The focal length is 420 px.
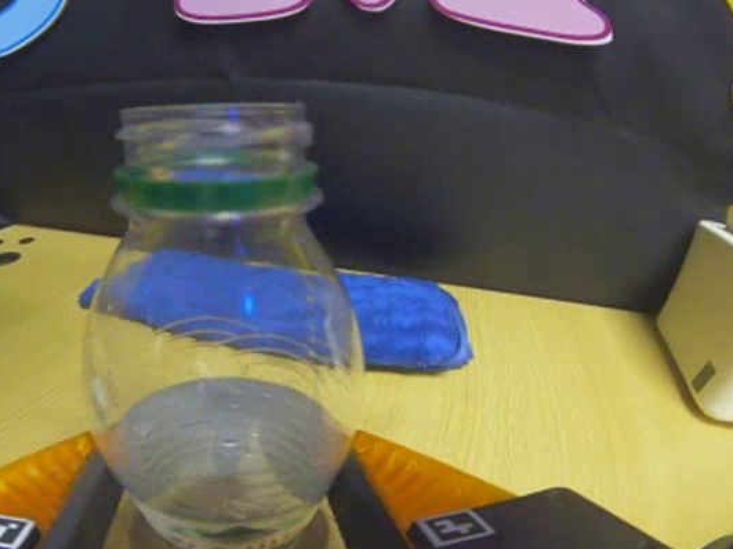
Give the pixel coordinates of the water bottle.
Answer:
[218,362]

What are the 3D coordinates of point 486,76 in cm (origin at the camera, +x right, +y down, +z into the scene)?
(12.9, -19.6, 31.8)

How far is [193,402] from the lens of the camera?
0.08 metres

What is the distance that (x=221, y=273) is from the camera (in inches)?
2.97

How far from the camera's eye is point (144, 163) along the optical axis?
69 millimetres

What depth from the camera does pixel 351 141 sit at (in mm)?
376

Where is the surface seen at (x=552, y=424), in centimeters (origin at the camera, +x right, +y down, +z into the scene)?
(15.6, 11.9, 27.1)

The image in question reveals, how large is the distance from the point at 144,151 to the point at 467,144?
0.35 m

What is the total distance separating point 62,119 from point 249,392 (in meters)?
0.47

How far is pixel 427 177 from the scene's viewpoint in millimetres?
396

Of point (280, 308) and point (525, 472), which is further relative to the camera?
point (525, 472)

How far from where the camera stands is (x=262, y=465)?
8.5 centimetres

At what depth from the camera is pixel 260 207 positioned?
0.08m

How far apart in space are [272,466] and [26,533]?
0.06 meters

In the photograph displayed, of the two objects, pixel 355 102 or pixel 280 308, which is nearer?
pixel 280 308

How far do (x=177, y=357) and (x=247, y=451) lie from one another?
30mm

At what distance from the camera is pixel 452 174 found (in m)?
0.39
